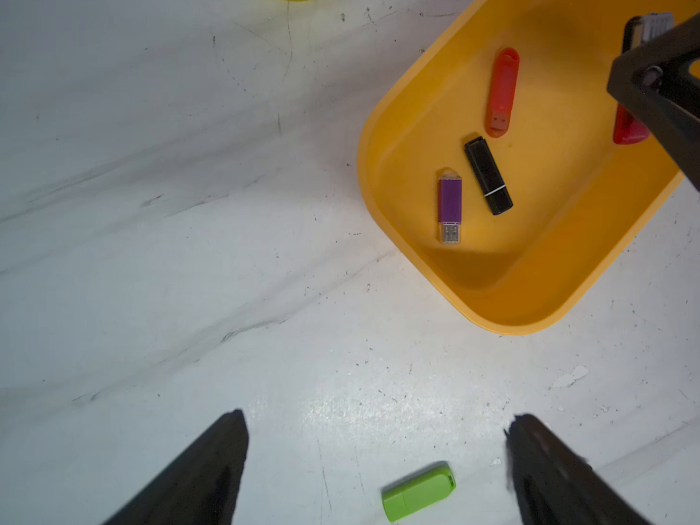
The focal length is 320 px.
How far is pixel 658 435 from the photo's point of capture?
0.831 ft

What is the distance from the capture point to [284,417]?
0.834 feet

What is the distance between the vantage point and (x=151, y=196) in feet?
0.812

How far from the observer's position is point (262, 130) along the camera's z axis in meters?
0.244

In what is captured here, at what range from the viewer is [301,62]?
0.242 metres

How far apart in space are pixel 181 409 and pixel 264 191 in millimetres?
163

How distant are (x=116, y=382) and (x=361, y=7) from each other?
1.045ft

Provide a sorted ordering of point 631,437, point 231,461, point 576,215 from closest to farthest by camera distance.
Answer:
point 231,461 → point 576,215 → point 631,437

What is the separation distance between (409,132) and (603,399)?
0.264m

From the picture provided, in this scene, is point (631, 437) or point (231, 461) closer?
point (231, 461)

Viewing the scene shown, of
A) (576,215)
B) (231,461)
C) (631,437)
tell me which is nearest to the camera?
(231,461)

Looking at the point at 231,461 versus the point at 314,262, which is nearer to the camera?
the point at 231,461

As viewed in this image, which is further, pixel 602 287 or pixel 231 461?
pixel 602 287

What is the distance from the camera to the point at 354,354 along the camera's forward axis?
0.252 metres

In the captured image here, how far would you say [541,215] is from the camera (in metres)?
0.241

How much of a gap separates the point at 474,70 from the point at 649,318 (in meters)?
0.245

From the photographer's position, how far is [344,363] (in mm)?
252

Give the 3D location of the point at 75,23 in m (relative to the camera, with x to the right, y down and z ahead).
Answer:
(-0.192, -0.159, 0.242)

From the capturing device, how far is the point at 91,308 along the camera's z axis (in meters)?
0.252

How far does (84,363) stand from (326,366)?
17.2 centimetres

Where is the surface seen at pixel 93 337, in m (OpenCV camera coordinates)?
(-0.182, 0.050, 0.253)

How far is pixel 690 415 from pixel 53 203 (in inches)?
20.95

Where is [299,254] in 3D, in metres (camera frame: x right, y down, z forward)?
(-0.037, -0.006, 0.248)
